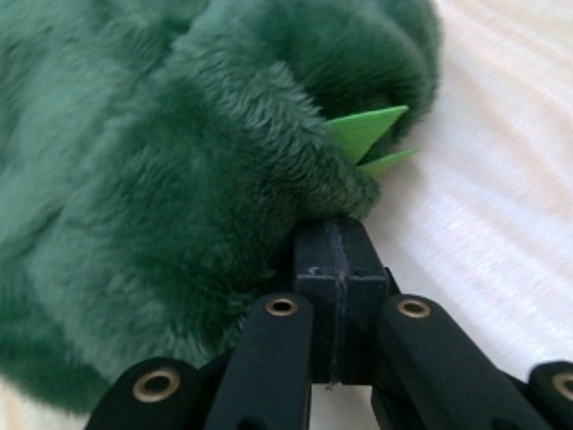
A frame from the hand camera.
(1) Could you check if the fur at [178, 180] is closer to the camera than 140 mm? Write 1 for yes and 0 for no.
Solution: 1
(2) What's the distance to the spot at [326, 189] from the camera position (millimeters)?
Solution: 87 mm
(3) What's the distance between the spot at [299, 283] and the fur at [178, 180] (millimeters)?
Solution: 31 mm
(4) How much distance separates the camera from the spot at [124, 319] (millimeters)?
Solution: 77 mm
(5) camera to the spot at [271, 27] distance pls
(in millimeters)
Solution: 77 mm
